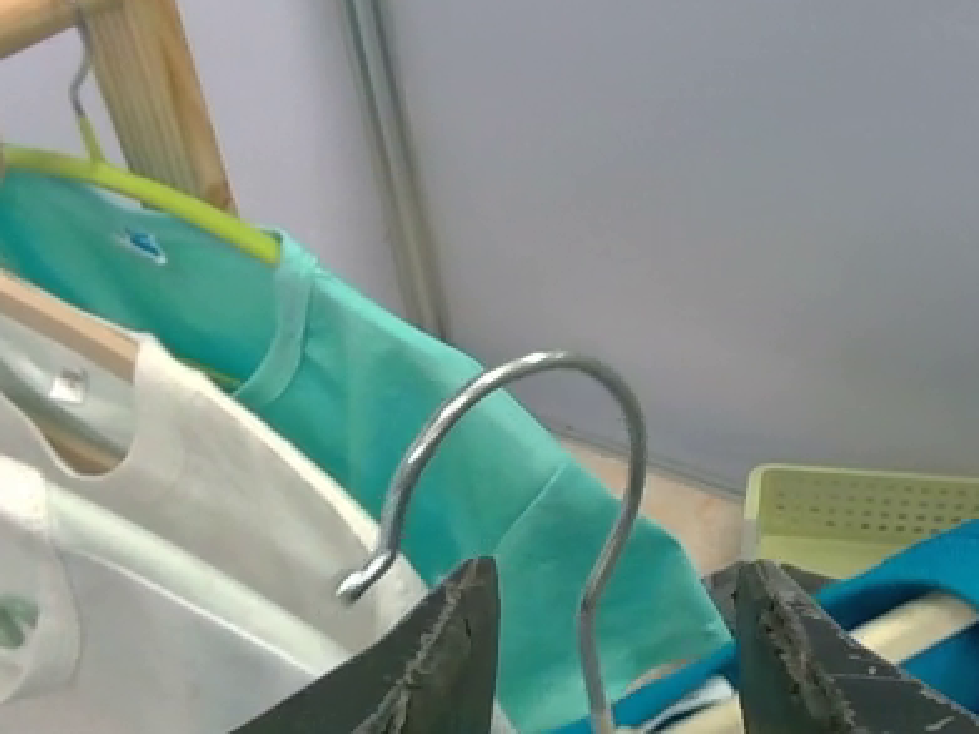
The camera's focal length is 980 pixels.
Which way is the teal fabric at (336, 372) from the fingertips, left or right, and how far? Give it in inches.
4.6 in left
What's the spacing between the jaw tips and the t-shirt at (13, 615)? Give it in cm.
29.8 cm
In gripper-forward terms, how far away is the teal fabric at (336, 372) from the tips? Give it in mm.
205 mm
